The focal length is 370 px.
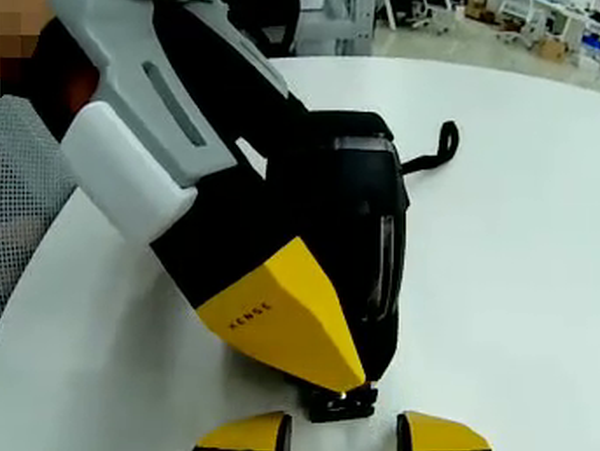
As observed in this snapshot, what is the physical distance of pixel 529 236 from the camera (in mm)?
195

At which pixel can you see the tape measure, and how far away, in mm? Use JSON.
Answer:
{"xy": [354, 224], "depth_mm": 102}

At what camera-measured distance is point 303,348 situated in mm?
93

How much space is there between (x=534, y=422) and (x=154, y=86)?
0.594ft

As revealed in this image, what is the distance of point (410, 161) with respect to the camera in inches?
9.64

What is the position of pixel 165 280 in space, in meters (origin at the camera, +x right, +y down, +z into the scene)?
(-0.073, 0.029, 0.189)

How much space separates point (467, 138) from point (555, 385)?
0.22 metres

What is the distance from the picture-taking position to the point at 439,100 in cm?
35.0

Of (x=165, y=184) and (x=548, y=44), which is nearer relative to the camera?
(x=165, y=184)

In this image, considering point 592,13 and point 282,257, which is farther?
point 592,13

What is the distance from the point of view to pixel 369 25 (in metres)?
0.80

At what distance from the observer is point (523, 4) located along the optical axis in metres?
3.02

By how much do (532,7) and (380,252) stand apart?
452.0 cm

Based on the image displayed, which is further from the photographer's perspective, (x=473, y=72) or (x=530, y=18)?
(x=530, y=18)

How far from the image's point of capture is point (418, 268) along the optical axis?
183 millimetres

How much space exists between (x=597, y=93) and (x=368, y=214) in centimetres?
62.4

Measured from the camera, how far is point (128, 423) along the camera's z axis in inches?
5.00

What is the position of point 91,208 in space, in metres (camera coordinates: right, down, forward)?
(-0.152, -0.012, 0.239)
